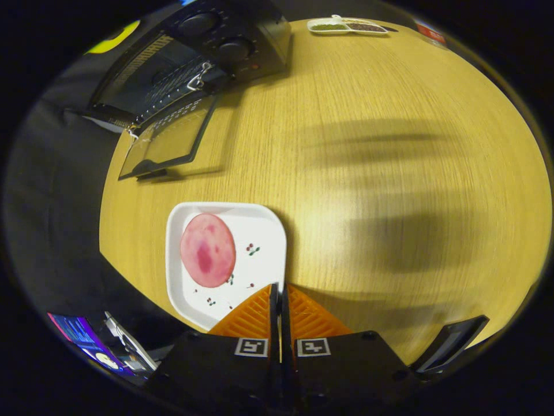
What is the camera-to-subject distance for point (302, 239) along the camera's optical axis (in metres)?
0.168

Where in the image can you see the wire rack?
(174,86)

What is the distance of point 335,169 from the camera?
0.537 ft

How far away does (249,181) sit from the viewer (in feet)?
0.654

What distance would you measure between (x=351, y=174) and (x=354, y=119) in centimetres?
7.0

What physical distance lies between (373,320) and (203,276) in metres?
0.184

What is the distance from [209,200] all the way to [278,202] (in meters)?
0.090

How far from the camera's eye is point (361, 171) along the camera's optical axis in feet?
0.502

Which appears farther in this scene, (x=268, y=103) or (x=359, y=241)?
(x=268, y=103)

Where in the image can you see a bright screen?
(79,332)

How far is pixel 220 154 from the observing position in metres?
0.222

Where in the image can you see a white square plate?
(264,231)

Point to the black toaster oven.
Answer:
(229, 47)

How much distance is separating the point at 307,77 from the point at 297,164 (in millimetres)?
155

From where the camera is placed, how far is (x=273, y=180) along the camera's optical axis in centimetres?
18.8

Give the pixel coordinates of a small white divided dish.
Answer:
[348,26]

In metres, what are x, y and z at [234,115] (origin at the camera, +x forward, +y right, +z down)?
(0.225, -0.061, -0.149)

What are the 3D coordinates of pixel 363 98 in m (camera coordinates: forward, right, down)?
(0.155, 0.095, -0.141)

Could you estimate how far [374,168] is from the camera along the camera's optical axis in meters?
0.148

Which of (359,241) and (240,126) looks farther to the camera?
(240,126)

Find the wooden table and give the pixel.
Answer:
(397, 173)

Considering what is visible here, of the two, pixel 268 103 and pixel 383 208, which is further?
pixel 268 103

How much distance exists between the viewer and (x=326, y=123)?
0.172 m
